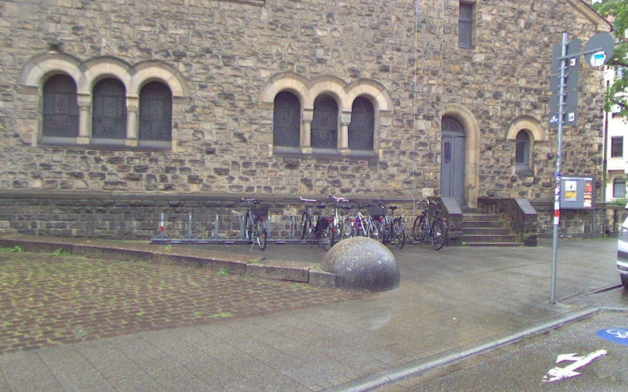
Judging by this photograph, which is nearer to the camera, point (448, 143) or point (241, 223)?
point (241, 223)

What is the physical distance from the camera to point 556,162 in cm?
1619

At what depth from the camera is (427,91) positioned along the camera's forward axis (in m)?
14.0

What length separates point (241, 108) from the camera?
41.4 feet

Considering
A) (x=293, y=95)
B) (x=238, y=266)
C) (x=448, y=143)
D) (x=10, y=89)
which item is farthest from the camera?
(x=448, y=143)

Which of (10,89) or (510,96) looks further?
(510,96)

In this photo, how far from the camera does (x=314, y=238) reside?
466 inches

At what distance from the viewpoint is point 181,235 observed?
1224 cm

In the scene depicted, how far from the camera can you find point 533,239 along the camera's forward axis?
13384 mm

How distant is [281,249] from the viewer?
1131 cm

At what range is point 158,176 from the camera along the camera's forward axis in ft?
40.2

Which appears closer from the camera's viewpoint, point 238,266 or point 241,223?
point 238,266

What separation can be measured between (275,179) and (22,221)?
5.68 m

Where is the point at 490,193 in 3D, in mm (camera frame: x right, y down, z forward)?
(5429, -76, 15569)

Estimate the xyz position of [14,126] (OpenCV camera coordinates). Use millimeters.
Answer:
(-6577, -1474, 11470)

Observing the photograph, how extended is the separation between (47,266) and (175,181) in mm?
4641

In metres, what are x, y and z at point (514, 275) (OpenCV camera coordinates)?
(3.50, 1.33, 8.79)

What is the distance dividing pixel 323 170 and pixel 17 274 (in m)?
7.60

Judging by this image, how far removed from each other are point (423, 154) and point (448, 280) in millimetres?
6235

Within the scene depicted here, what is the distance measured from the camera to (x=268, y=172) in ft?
42.2

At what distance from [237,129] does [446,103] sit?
6.47 metres

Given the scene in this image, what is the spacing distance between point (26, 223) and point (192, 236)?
3551 mm

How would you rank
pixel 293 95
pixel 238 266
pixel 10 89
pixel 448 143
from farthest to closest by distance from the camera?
pixel 448 143, pixel 293 95, pixel 10 89, pixel 238 266
